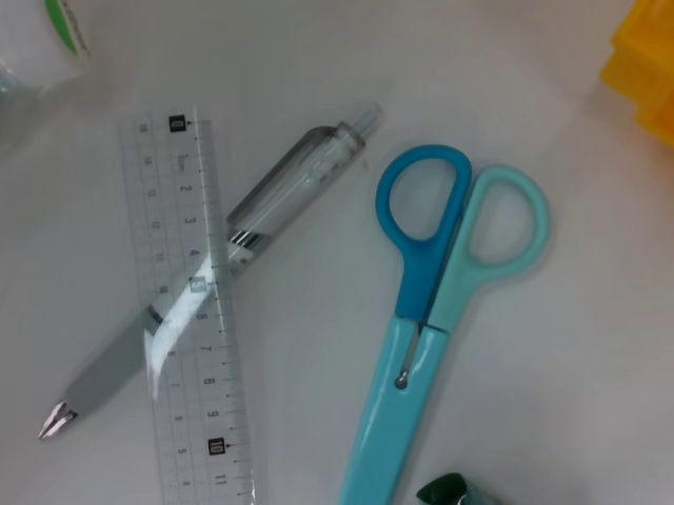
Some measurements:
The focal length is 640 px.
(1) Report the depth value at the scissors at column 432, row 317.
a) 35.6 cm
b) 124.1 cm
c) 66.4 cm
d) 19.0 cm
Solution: d
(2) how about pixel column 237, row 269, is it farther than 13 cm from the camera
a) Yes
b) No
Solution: a
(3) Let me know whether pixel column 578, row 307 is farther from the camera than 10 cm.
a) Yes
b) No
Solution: a
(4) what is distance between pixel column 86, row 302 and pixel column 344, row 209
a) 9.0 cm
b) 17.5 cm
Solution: a
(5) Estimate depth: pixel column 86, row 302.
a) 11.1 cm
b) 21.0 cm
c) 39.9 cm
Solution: b
